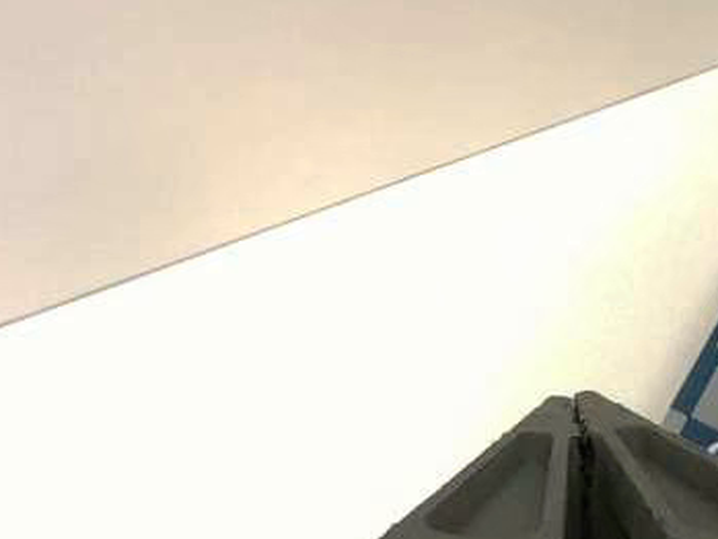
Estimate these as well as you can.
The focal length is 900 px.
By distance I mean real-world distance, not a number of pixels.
<question>How much is the distance from the spot at (311, 474) to the spot at (548, 356)?</question>
<answer>approximately 16 centimetres</answer>
<question>Is the spot at (311, 474) nearer the camera than the spot at (465, 140), or is it the reverse?</question>
<answer>the spot at (311, 474)</answer>
<question>Give me the direct distance from the spot at (692, 342) to the spot at (93, 171).</question>
<answer>approximately 37 centimetres</answer>
<question>Judge whether the spot at (93, 171) lies more than 79 centimetres away from the camera. (Y/N)</question>
<answer>N</answer>
